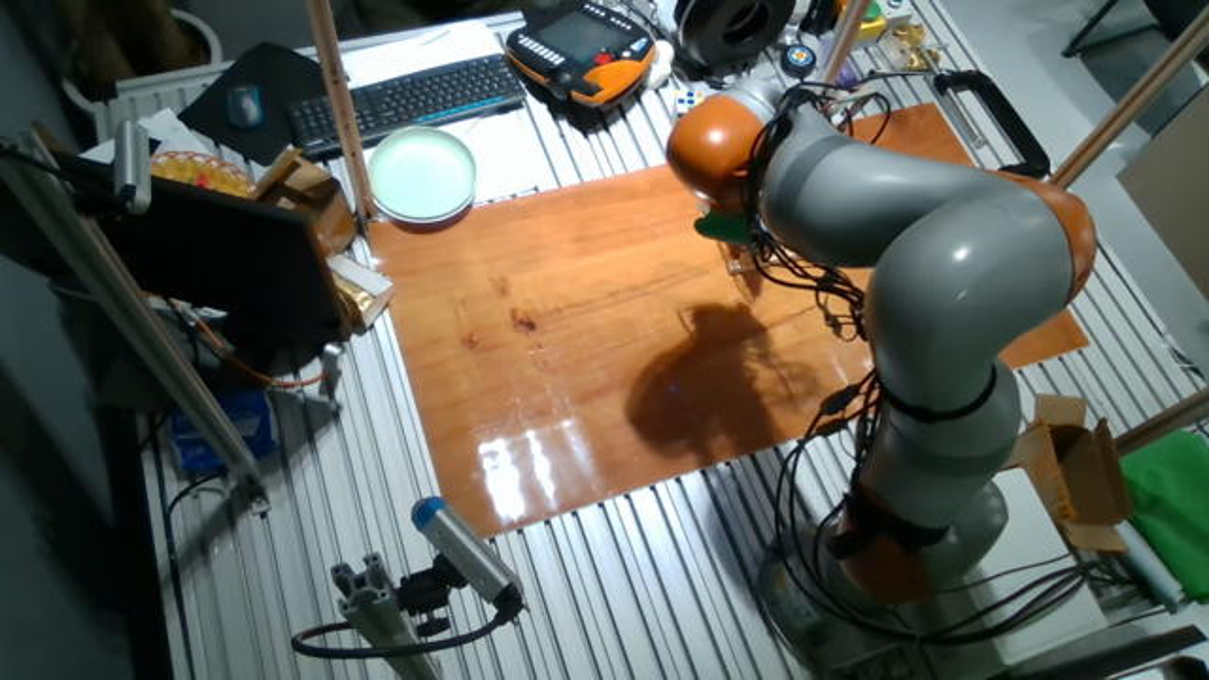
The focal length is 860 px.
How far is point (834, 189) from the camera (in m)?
0.853
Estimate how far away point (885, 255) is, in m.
0.750
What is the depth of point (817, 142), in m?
0.895
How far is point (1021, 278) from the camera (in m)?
0.705
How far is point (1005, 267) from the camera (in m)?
0.702
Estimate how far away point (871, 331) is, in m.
0.765
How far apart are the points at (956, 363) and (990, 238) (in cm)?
10.8
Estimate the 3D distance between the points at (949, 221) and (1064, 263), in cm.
9.9
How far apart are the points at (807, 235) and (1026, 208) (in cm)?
21.2
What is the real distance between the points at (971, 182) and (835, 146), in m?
0.143
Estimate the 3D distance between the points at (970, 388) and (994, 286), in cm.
10.9
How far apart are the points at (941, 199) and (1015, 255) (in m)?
0.118
